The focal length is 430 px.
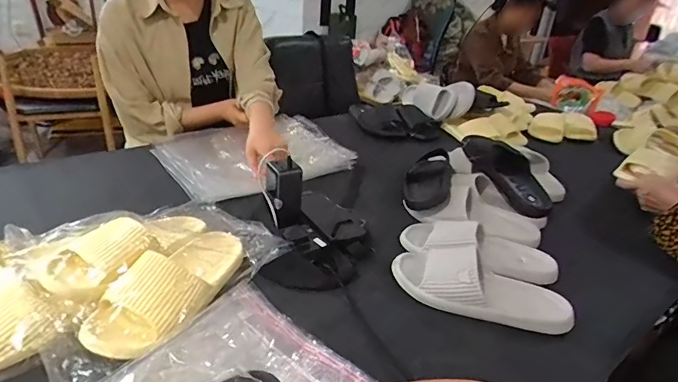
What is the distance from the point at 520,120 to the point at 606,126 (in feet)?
1.535

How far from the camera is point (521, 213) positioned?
927 mm

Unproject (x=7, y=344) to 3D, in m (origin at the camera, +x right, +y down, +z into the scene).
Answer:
(-0.379, 0.175, 0.492)

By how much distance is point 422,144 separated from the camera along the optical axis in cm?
133.4

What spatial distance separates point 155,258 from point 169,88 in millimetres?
754

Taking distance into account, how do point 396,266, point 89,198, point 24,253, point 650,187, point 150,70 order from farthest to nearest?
point 150,70 → point 650,187 → point 89,198 → point 396,266 → point 24,253

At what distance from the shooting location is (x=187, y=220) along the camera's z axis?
762mm

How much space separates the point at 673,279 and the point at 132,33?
4.395ft

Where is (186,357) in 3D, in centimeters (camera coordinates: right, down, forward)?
(-16.6, 18.1, 46.8)

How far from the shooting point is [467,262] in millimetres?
666

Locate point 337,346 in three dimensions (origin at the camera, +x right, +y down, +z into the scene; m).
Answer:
(-0.003, 0.211, 0.585)

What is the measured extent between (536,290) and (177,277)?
53.7cm

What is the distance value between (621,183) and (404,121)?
1.953ft

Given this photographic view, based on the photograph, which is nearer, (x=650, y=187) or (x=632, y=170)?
(x=650, y=187)

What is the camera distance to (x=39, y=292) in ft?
1.749

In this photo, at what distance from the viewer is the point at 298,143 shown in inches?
43.07

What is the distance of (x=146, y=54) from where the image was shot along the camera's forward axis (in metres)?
1.143

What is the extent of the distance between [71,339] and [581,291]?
0.914 m

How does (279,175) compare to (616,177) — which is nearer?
(279,175)

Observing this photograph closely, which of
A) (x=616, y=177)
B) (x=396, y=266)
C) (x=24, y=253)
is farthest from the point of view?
(x=616, y=177)

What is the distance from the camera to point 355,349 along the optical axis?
1.909ft

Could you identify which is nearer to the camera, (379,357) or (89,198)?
(379,357)

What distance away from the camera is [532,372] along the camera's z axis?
62.7 cm
